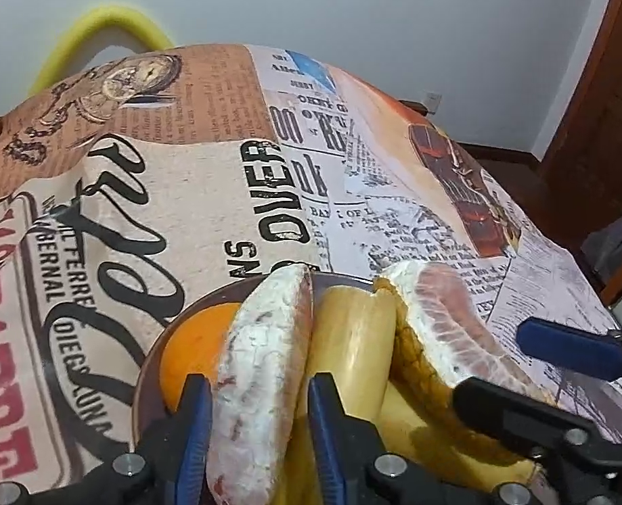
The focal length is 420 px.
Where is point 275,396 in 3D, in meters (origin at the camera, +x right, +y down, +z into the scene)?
(-0.010, 0.042, 0.117)

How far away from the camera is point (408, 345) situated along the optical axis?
0.545 feet

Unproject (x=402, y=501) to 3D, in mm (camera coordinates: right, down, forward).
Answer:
(18, 45, 66)

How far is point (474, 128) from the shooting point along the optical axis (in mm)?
1885

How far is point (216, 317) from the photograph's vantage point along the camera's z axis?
0.172 m

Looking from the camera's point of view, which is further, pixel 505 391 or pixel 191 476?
pixel 505 391

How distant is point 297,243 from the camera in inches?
12.13

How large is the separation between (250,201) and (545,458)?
0.277 meters

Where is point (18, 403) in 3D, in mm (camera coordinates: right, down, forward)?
(-140, 72, 155)

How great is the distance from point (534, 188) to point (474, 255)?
6.434 feet

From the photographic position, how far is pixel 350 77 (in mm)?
563

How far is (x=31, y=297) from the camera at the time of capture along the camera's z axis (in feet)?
0.644

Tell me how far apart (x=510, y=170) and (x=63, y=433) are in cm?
229.4

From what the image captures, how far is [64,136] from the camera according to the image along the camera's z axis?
1.218 ft

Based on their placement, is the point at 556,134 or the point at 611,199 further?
the point at 556,134

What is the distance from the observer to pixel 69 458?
0.141 meters

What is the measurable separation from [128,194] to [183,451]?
256 mm

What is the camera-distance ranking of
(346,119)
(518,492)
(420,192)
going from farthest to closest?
(346,119) → (420,192) → (518,492)

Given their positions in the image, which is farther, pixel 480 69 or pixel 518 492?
pixel 480 69

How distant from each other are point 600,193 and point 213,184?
2078 mm

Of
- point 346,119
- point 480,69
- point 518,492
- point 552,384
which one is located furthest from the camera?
point 480,69

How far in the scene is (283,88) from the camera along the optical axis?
46.8 centimetres

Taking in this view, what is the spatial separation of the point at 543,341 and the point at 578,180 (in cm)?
215.8
